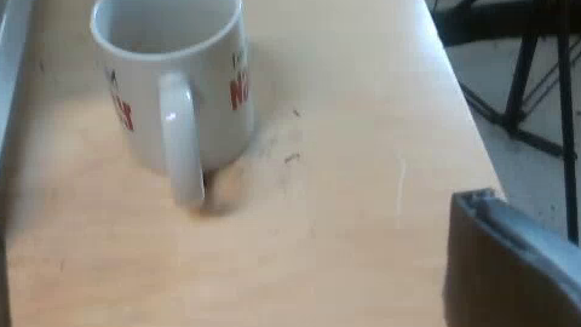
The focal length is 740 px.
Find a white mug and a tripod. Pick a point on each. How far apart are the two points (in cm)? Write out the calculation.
White mug: pixel (172, 69), depth ≈ 36.4 cm
Tripod: pixel (545, 21), depth ≈ 120.4 cm
Difference in the image plane ≈ 56.9 cm
Depth difference = 120.4 - 36.4 = 84.0 cm
Distance = sqrt(difference in the image plane^2 + depth difference^2) = sqrt(56.9^2 + 84.0^2) = 101.5 cm
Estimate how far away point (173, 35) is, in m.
0.440
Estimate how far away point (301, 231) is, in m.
0.390
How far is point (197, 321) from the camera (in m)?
0.359
